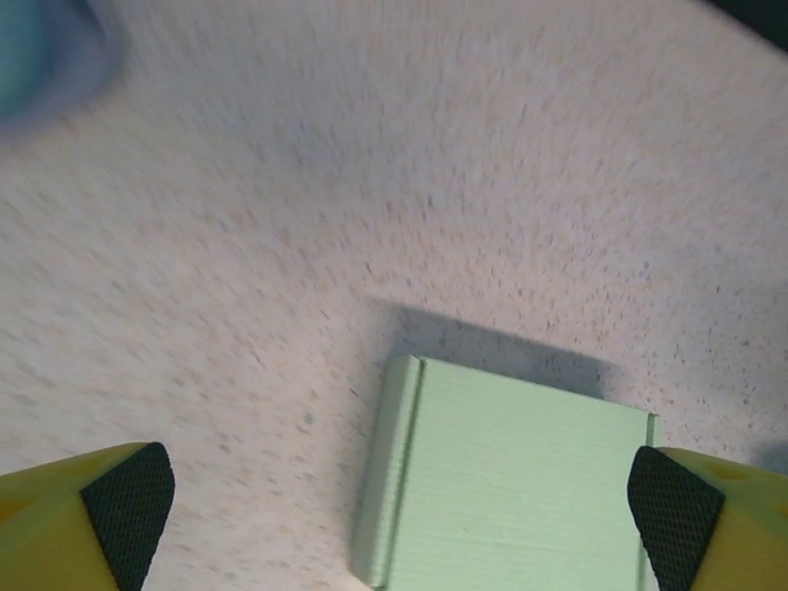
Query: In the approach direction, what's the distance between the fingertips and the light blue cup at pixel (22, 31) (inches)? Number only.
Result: 5.9
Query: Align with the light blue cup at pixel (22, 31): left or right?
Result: left
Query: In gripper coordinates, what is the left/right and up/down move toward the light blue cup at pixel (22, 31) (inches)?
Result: 6.0 to the left, then 3.2 up
